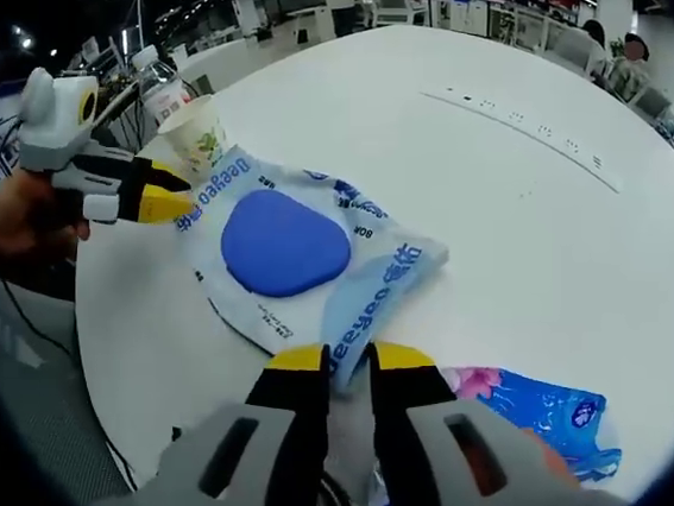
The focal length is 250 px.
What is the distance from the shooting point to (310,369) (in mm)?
89

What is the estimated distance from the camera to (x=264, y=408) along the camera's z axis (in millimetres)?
66

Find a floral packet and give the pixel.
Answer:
[534,415]

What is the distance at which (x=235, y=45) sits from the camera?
124.4cm

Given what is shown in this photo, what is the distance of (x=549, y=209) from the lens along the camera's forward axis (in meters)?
0.152

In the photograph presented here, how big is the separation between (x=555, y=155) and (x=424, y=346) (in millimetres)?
252

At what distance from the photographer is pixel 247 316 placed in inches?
6.00

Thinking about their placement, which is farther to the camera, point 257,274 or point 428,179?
point 428,179

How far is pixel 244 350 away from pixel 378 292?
0.307 ft

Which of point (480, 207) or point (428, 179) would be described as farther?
point (428, 179)

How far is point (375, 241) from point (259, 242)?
81mm

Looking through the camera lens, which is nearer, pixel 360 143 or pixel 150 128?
pixel 360 143

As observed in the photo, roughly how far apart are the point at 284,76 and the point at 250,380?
513 millimetres

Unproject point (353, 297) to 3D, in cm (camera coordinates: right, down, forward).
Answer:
(0.9, 2.5, 13.7)

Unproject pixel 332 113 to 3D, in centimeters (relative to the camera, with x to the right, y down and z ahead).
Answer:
(-0.7, -17.3, 27.8)

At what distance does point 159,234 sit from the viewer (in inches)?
8.88

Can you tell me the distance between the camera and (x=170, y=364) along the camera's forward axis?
0.148 m

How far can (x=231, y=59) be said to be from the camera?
1295mm
